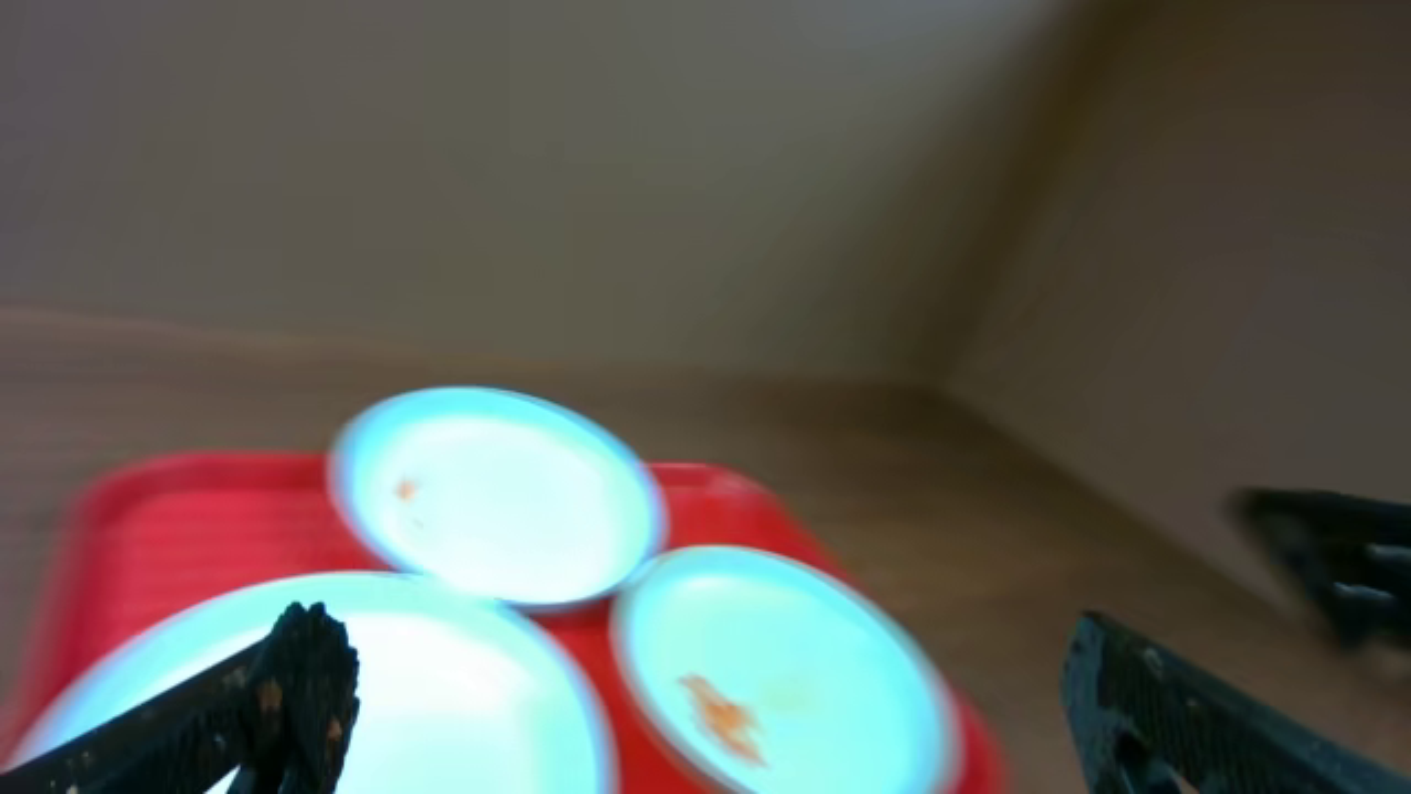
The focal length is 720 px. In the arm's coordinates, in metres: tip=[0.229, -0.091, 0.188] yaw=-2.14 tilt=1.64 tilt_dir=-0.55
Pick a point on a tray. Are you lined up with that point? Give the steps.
Tray: at (208, 521)
Going straight down, the gripper lands: below the picture
Error right in the picture ~ -0.191 m
Error up in the picture ~ 0.226 m
Picture right, in the arm's axes = (cos(yaw), sin(yaw)) = (cos(-2.14), sin(-2.14)) = (-0.539, -0.842)
Picture up, in the arm's axes = (-sin(yaw), cos(yaw)) = (0.842, -0.539)
Move = error right * picture right + error up * picture up = -0.191 * (-0.539, -0.842) + 0.226 * (0.842, -0.539) = (0.293, 0.039) m
New position = tip + move = (0.229, -0.091) + (0.293, 0.039) = (0.522, -0.052) m
Distance to move = sqrt(0.293**2 + 0.039**2) = 0.296 m
Lined up (within 0.02 m)? 0.296 >= 0.02, so no
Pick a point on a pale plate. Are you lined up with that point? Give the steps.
Pale plate: at (733, 616)
Going straight down, the gripper lands: below the picture
Error right in the picture ~ 0.087 m
Error up in the picture ~ 0.273 m
Picture right, in the arm's axes = (cos(yaw), sin(yaw)) = (cos(-2.14), sin(-2.14)) = (-0.539, -0.842)
Picture up, in the arm's axes = (-sin(yaw), cos(yaw)) = (0.842, -0.539)
Move = error right * picture right + error up * picture up = 0.087 * (-0.539, -0.842) + 0.273 * (0.842, -0.539) = (0.183, -0.220) m
New position = tip + move = (0.229, -0.091) + (0.183, -0.220) = (0.412, -0.311) m
Distance to move = sqrt(0.183**2 + (-0.220)**2) = 0.286 m
Lined up (within 0.02 m)? 0.286 >= 0.02, so no
